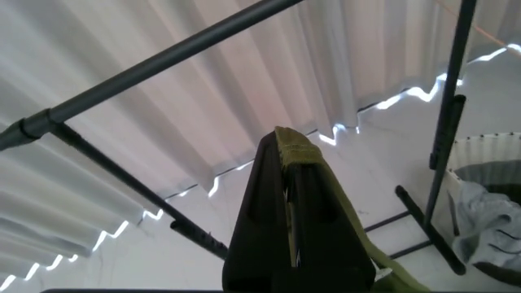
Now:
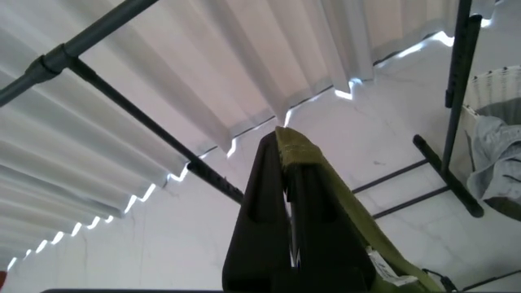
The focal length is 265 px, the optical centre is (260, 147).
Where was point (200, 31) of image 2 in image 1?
[190, 73]
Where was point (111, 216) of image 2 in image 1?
[75, 255]
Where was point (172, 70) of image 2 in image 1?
[158, 108]
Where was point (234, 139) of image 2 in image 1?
[217, 178]
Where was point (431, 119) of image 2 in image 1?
[412, 170]
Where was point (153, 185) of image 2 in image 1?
[126, 222]
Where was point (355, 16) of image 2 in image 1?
[341, 69]
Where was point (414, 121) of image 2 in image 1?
[396, 171]
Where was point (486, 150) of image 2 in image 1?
[471, 217]
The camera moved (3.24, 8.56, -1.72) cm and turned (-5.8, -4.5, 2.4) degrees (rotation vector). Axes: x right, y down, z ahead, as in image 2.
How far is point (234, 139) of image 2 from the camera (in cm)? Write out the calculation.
In image 1: (217, 178)
Lens distortion: small
Corrected for the turn = (217, 178) rotated by (5.8, 4.5, -2.4) degrees = (239, 152)
Disparity in y = 152 - 139 = 13 px
Pixels from centre = 152 - 147 = 5 px
Depth = (focal length × move down - pixels from centre × move ahead) / disparity = (265 × 8.56 - 5 × (-1.72)) / 13 = (2268.4 - (-8.6)) / 13 = 2277 / 13 = 175.2 cm
